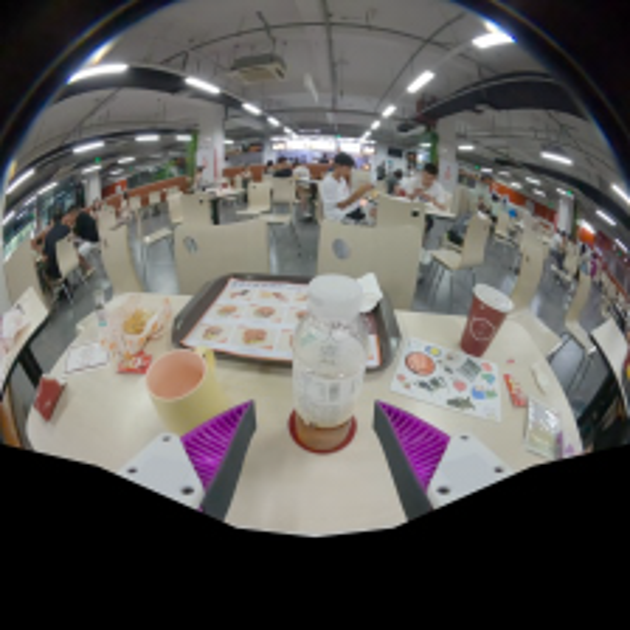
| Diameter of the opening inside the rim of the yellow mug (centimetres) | 7.9 cm |
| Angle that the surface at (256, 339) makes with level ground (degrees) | 1° |
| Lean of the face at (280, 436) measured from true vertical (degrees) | 90° |
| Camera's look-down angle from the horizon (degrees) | 35° |
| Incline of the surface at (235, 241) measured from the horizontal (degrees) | 77° |
